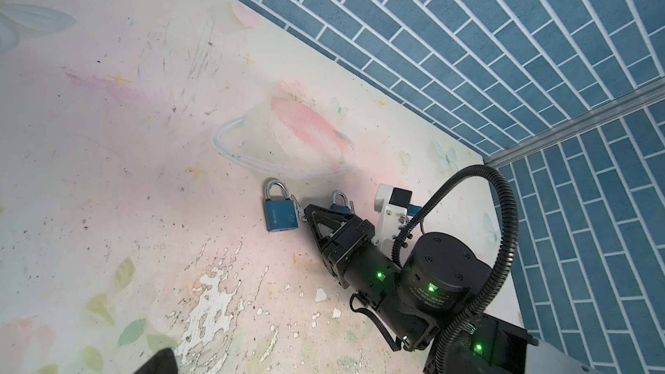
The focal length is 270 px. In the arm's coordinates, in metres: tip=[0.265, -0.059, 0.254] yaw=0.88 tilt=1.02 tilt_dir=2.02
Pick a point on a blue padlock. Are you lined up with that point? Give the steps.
Blue padlock: at (280, 209)
Where the gripper would land if it went straight down: (171, 343)
Gap right in the picture ≈ 0.108 m
Gap up in the picture ≈ 0.153 m
Picture right, in the arm's axes = (cos(yaw), sin(yaw)) = (cos(0.88), sin(0.88)) = (0.637, 0.771)
Picture up, in the arm's axes = (-sin(yaw), cos(yaw)) = (-0.771, 0.637)
Move = gap right * picture right + gap up * picture up = 0.108 * (0.637, 0.771) + 0.153 * (-0.771, 0.637) = (-0.049, 0.181) m
Target = tip + move = (0.265, -0.059) + (-0.049, 0.181) = (0.216, 0.122) m
Distance to move = sqrt((-0.049)^2 + 0.181^2) = 0.188 m
Lined up (within 0.02 m)? 0.188 >= 0.02, so no
